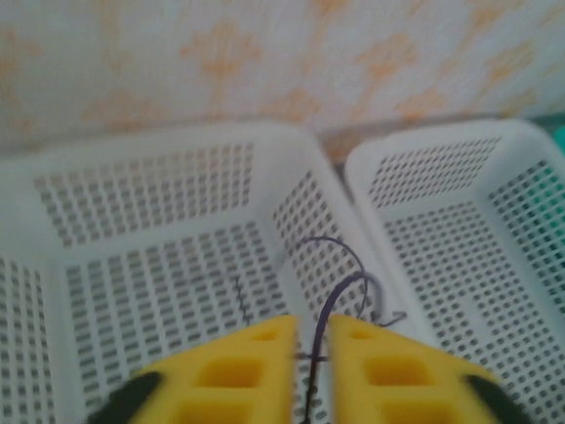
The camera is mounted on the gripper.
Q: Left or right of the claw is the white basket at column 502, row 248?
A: right
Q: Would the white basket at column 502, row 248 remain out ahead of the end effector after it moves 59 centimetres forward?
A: no
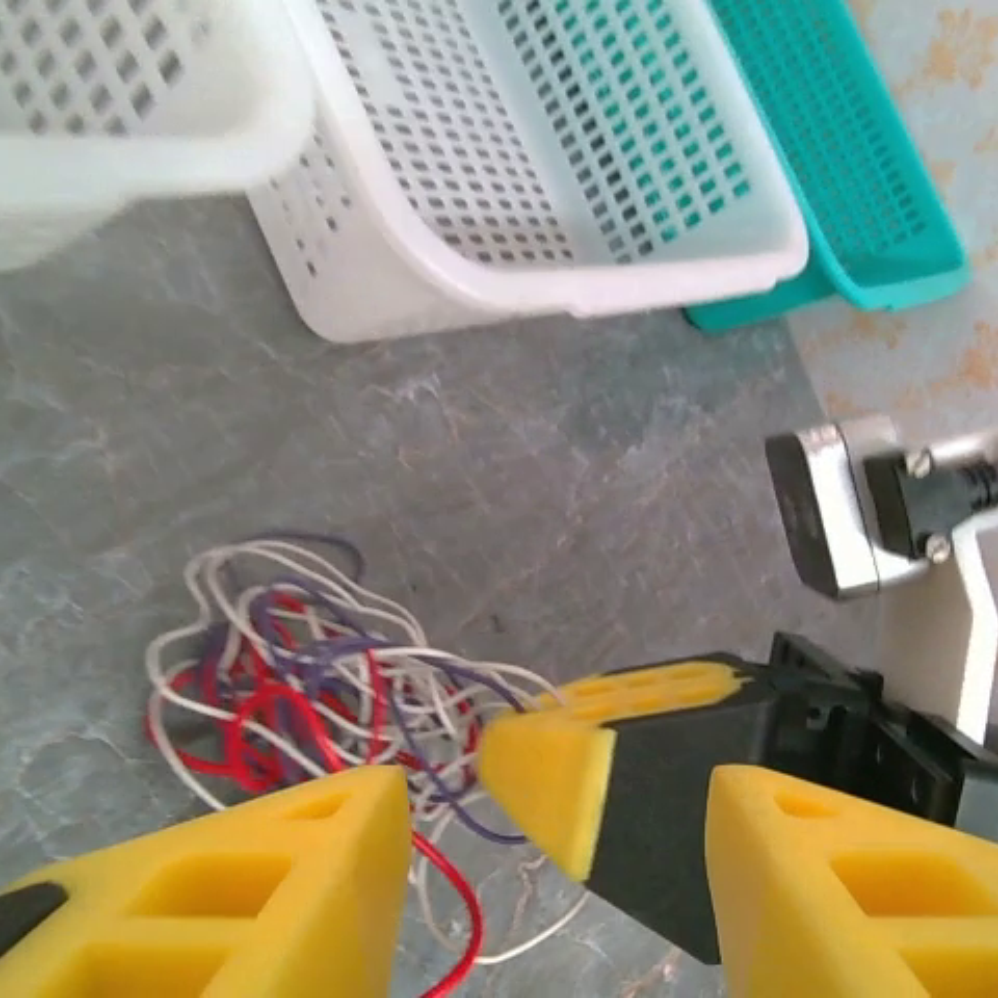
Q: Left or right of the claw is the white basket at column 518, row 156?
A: left
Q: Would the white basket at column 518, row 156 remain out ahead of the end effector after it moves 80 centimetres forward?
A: no
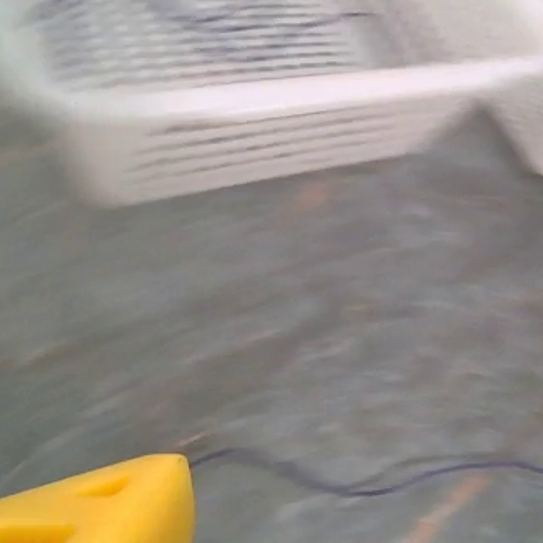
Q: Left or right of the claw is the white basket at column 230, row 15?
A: left
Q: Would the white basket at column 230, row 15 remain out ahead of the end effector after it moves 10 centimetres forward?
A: yes
